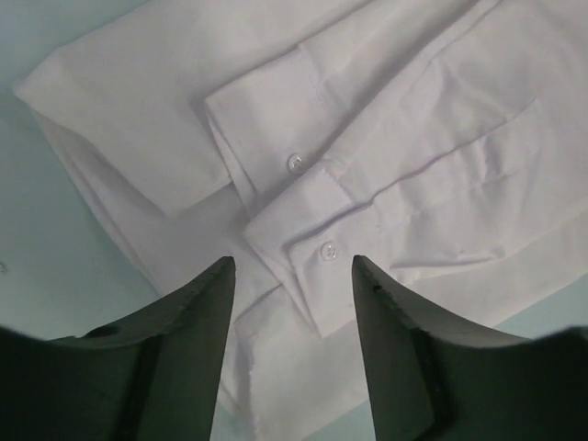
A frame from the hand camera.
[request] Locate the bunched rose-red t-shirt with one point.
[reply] I'd need a view that shows the bunched rose-red t-shirt, and this one doesn't.
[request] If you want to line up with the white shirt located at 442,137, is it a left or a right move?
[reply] Aligning the TCP with the white shirt located at 442,137 requires a shift to the right.
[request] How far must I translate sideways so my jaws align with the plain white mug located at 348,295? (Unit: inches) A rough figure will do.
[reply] I can't answer that: there isn't a plain white mug in the photo.
